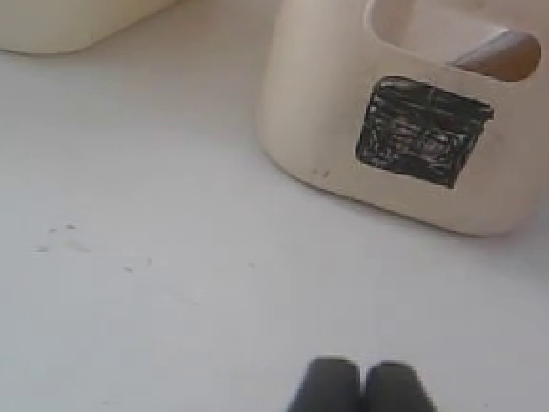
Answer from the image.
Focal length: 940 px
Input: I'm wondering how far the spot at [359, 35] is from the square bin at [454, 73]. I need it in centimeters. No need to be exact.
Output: about 5 centimeters
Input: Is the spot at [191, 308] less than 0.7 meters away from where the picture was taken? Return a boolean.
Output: true
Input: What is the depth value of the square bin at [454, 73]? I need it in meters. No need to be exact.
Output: about 0.42 meters
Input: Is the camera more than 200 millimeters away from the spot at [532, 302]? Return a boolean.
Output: true
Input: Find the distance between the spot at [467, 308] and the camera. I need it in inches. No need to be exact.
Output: about 17 inches
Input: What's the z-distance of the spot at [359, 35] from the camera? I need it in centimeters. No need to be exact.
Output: about 42 centimeters
